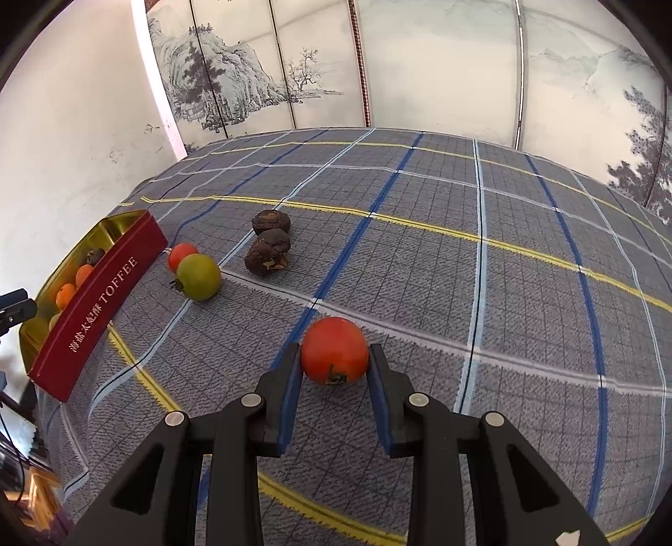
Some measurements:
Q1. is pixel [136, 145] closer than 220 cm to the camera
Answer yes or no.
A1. yes

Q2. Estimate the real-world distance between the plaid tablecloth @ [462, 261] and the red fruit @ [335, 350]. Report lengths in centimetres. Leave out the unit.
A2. 13.0

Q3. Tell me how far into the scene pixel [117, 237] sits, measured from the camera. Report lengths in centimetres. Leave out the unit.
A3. 29.7

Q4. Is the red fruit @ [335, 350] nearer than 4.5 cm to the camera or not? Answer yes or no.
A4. no

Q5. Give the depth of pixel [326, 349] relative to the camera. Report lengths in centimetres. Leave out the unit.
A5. 10.5

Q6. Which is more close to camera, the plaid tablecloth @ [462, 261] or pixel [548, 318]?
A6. pixel [548, 318]

